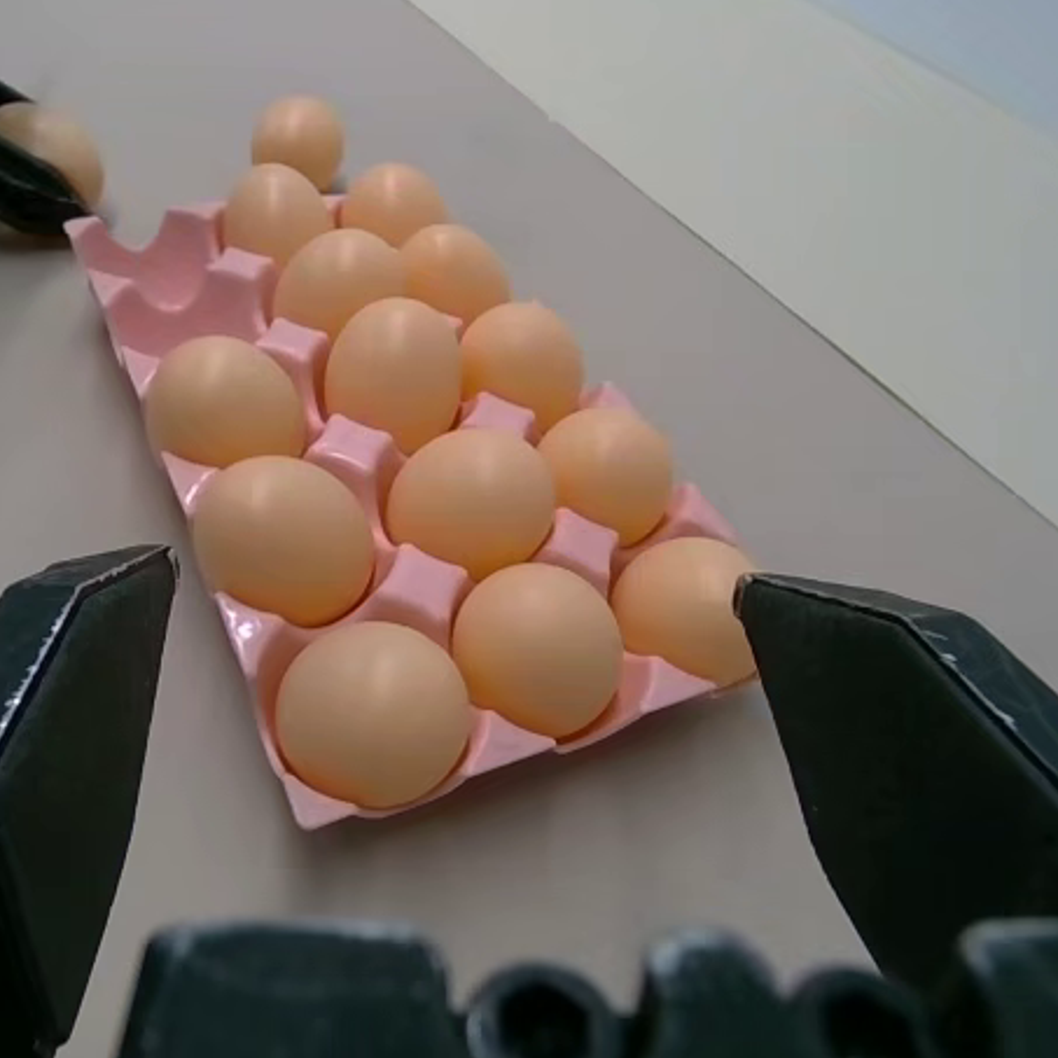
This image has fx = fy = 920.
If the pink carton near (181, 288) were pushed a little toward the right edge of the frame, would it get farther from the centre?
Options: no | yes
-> no
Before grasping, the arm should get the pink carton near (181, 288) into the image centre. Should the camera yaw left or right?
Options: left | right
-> left
